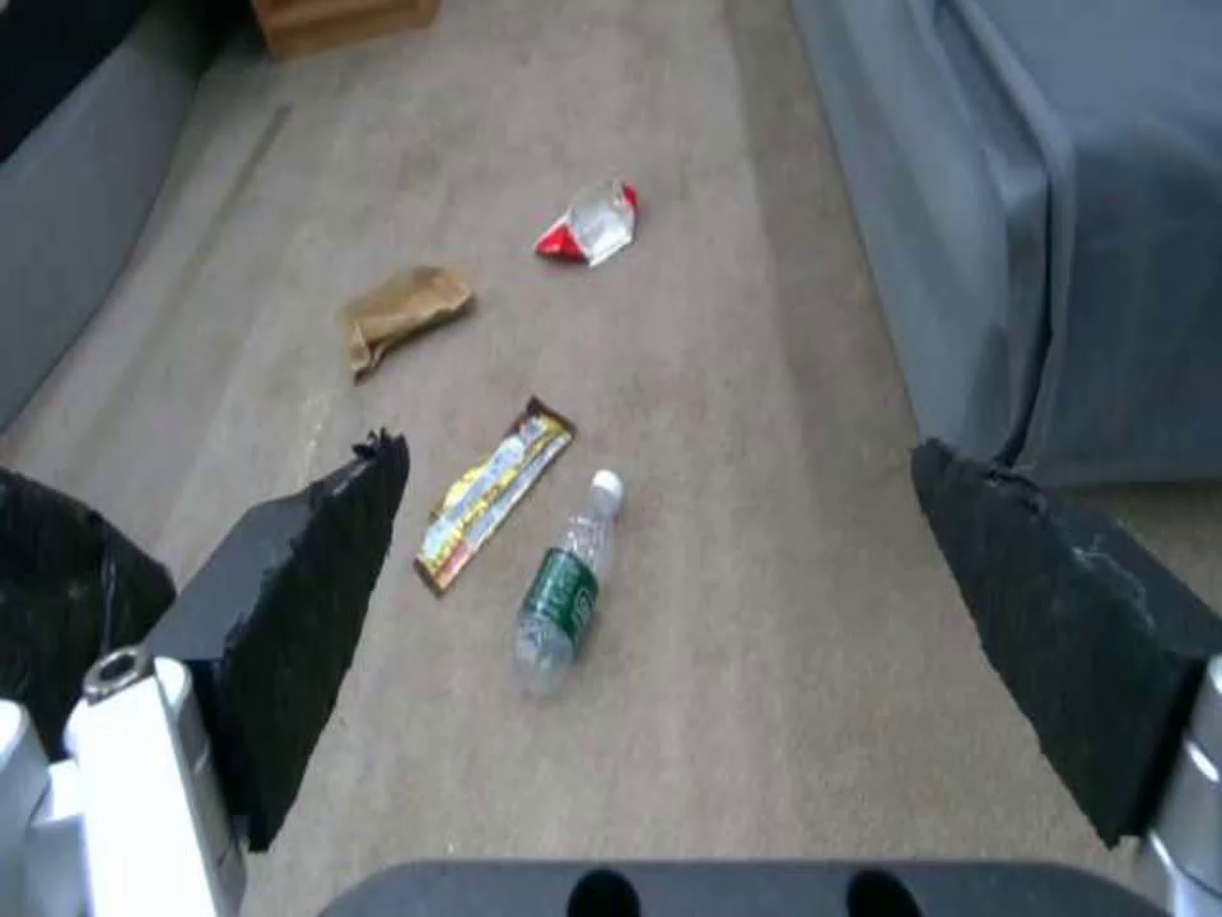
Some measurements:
the red-white packet camera depth (cm):
88.4
the yellow-black wrapper camera depth (cm):
68.9
the yellow-black wrapper width (cm):
7.3
point-to-point distance the red-white packet–the yellow-black wrapper (cm):
35.9
